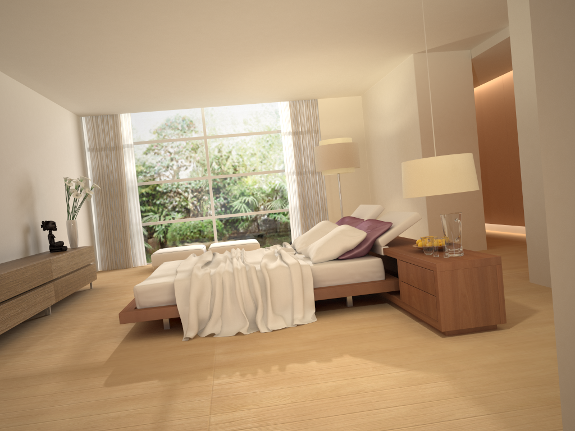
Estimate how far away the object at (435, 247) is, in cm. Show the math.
Edges: (434, 236), (436, 257)
Physical size ~ 16.1 cm
Size in the image = sqrt((436 - 434)**2 + (257 - 236)**2) = 21 px
Focal length ~ 500 px
Distance = focal length * physical size / size in the image = 500 * 16.1 / 21 = 383.3 cm
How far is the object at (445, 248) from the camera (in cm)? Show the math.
Edges: (444, 236), (445, 257)
Physical size ~ 16.1 cm
Size in the image = sqrt((445 - 444)**2 + (257 - 236)**2) = 21 px
Distance = focal length * physical size / size in the image = 500 * 16.1 / 21 = 383.3 cm
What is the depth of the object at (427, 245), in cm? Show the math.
Edges: (427, 236), (427, 255)
Physical size ~ 15.3 cm
Size in the image = 255 - 236 = 19 px
Distance = focal length * physical size / size in the image = 500 * 15.3 / 19 = 402.6 cm
